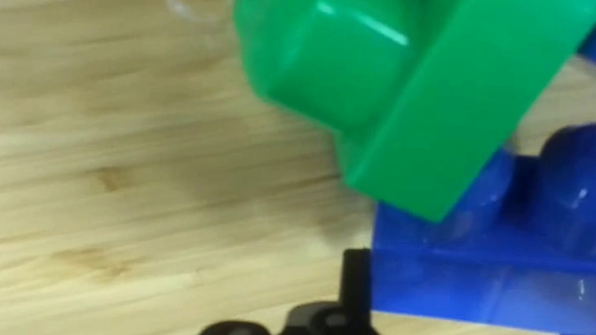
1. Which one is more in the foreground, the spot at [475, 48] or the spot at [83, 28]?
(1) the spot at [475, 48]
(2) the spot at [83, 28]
(1) the spot at [475, 48]
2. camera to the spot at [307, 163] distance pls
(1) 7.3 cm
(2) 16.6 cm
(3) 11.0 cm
(2) 16.6 cm
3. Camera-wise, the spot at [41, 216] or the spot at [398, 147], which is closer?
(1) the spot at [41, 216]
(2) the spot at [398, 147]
(2) the spot at [398, 147]
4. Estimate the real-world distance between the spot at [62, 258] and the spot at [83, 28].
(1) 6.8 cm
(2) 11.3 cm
(1) 6.8 cm
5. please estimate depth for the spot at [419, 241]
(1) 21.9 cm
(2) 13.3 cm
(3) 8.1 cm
(2) 13.3 cm
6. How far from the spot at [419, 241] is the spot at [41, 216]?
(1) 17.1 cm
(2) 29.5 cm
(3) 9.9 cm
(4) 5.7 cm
(3) 9.9 cm
